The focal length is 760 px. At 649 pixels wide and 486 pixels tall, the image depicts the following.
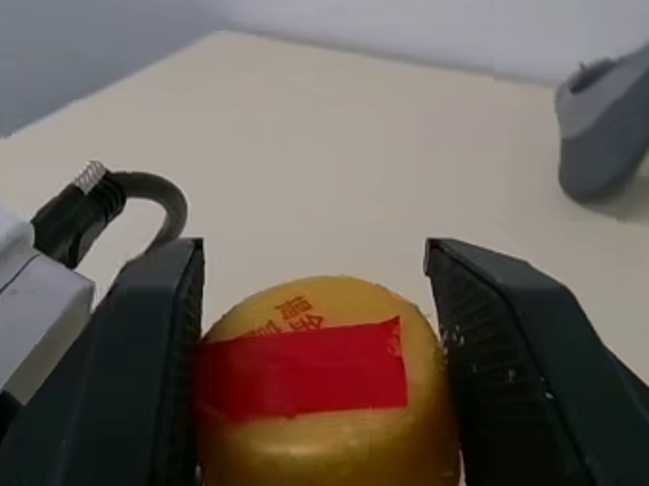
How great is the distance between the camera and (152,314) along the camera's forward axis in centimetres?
7.7

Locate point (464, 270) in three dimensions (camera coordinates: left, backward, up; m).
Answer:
(-0.016, -0.092, -0.003)

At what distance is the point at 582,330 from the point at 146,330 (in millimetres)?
43

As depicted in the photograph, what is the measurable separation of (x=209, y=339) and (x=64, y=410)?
0.03 metres

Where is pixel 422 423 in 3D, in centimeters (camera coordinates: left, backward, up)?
(-1.0, -8.0, -1.8)

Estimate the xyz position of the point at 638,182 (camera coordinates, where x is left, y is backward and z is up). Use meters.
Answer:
(-0.203, -0.513, 0.040)

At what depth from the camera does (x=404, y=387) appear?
0.08 meters

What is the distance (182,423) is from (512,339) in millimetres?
33

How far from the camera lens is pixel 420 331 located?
0.290 ft

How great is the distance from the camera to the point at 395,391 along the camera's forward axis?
0.08 m

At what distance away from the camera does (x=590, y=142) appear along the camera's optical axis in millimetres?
475

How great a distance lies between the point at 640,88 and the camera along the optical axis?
1.496ft

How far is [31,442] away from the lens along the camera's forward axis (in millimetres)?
61

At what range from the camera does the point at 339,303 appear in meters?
0.09

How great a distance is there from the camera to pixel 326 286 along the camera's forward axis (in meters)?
0.10
